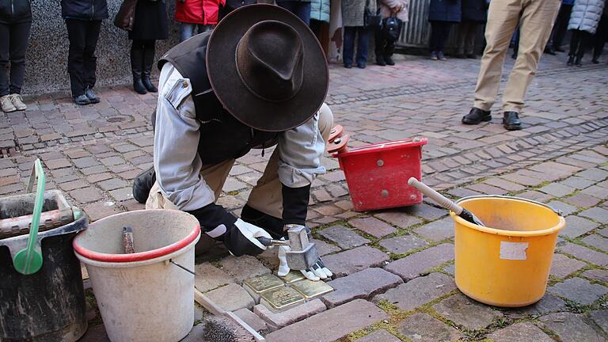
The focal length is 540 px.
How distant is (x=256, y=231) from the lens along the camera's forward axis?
2428 mm

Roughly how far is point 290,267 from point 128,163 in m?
2.13

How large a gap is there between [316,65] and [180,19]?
4641 millimetres

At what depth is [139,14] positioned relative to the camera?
6.09 m

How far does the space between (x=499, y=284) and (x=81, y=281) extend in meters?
1.65

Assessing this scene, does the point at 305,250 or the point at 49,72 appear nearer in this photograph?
the point at 305,250

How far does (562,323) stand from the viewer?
220 cm

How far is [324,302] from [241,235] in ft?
1.53

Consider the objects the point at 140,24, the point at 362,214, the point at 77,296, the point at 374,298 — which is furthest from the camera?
the point at 140,24

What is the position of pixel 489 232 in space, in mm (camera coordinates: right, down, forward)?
(730, 241, 2131)

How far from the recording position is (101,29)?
21.9 feet

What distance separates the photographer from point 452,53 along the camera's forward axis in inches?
424

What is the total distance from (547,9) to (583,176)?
1.82 m

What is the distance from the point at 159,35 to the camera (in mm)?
6223

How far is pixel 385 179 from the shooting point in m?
3.19

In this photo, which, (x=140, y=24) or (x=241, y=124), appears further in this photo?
(x=140, y=24)

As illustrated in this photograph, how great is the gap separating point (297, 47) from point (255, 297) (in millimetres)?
1093

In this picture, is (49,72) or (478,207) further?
(49,72)

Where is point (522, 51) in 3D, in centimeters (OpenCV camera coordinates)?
(211, -115, 525)

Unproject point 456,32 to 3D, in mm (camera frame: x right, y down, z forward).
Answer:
(2997, -2732, 10656)

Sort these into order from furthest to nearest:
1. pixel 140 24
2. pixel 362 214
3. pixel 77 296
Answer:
pixel 140 24 → pixel 362 214 → pixel 77 296

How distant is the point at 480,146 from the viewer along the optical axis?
4.71 m

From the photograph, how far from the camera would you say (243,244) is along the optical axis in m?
2.35
